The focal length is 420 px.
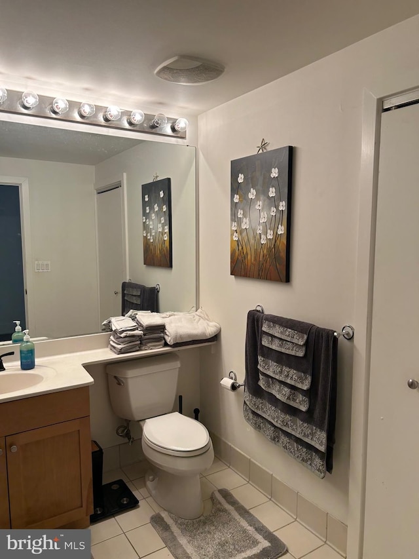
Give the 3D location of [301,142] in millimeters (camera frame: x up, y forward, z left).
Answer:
(660, 2023, -443)

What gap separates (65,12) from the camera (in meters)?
1.47

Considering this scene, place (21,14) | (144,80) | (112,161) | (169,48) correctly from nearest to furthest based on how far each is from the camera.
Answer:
(21,14)
(169,48)
(144,80)
(112,161)

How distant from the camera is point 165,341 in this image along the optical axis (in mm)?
2588

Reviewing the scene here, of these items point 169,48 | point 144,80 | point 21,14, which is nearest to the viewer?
point 21,14

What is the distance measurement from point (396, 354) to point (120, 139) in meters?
1.93

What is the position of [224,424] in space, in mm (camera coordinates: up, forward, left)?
(-953, 2766, -101)

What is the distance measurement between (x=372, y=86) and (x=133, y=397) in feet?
6.55

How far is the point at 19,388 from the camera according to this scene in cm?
212

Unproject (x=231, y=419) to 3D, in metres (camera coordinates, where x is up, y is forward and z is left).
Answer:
(-0.90, 2.69, -0.14)

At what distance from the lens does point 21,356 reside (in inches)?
85.3

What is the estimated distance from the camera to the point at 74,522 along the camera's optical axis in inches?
82.0

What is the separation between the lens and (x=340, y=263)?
1.87 metres

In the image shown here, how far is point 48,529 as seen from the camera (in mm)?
1974

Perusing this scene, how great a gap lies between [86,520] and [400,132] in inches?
90.1

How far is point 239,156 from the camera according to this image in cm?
243

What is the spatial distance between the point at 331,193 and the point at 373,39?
61 centimetres

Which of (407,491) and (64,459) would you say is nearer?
(407,491)

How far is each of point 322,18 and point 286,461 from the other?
2052 millimetres

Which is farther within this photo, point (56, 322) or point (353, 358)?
point (56, 322)

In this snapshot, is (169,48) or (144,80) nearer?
(169,48)

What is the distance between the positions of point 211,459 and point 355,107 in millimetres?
1827

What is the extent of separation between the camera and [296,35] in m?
1.66
